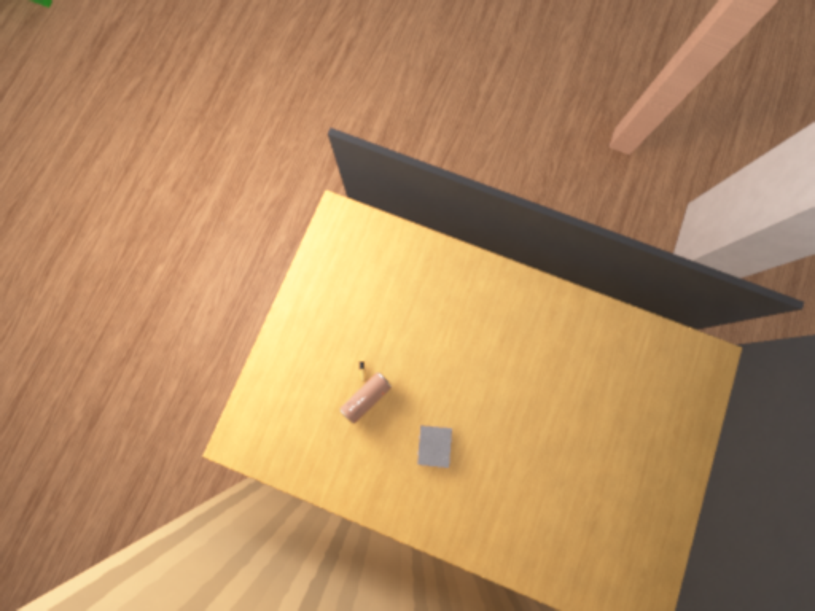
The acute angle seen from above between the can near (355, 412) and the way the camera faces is 45°.
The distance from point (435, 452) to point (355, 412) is 21.9 cm.
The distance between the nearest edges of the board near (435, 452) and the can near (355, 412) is 11.6 cm.
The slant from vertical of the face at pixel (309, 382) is 90°.
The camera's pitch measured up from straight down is 11°.
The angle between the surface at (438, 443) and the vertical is 86°.
